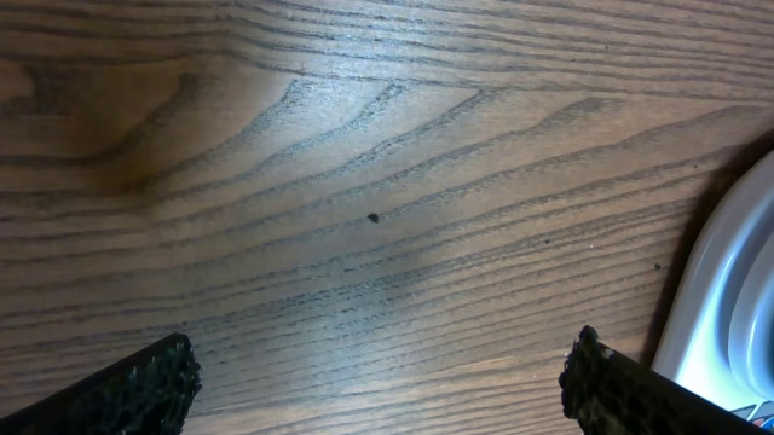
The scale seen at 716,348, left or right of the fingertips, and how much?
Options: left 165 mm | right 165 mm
right 165 mm
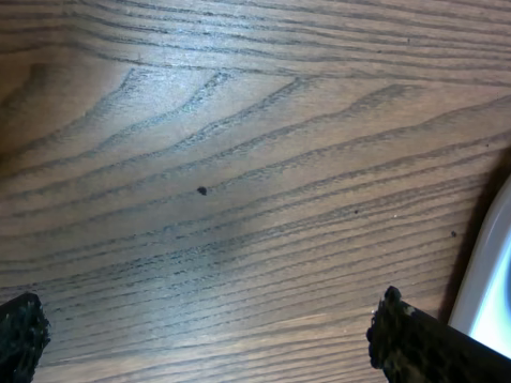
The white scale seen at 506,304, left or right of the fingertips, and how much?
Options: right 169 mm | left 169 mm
right 169 mm
